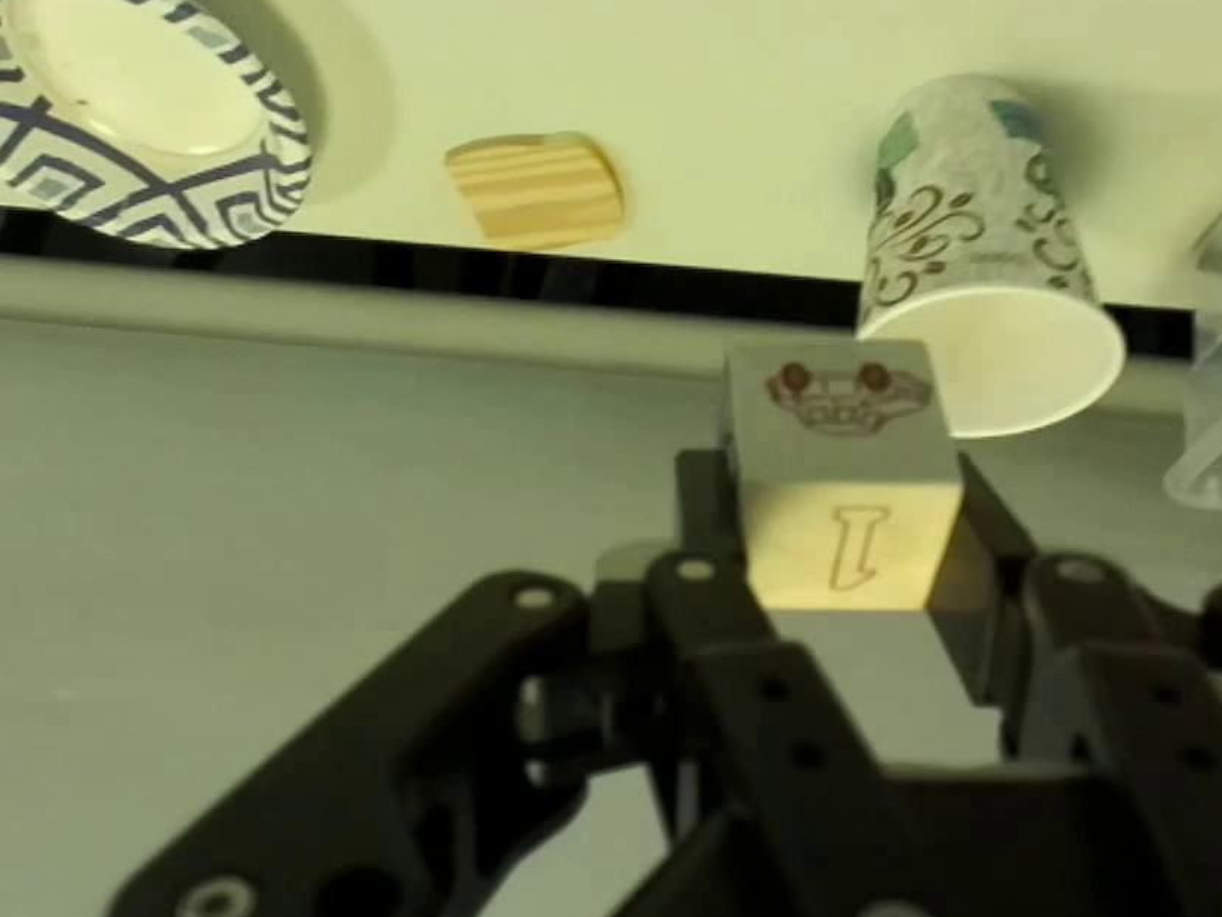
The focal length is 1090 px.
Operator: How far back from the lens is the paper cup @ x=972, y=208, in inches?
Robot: The camera sees the paper cup @ x=972, y=208 at a depth of 14.0 in.
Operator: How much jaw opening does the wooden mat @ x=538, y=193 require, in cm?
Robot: The span of the wooden mat @ x=538, y=193 from edge to edge is 7.2 cm.
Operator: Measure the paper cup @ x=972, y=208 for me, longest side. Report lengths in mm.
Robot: In real life, the paper cup @ x=972, y=208 is about 128 mm long.
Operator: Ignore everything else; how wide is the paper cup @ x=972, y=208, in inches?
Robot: Side to side, the width of the paper cup @ x=972, y=208 is about 2.9 in.
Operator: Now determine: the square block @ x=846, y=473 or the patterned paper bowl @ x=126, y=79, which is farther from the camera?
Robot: Given the square block @ x=846, y=473 and the patterned paper bowl @ x=126, y=79, the farther one from the lens is the patterned paper bowl.
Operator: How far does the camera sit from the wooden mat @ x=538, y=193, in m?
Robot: The wooden mat @ x=538, y=193 lies at roughly 0.470 m from the camera.
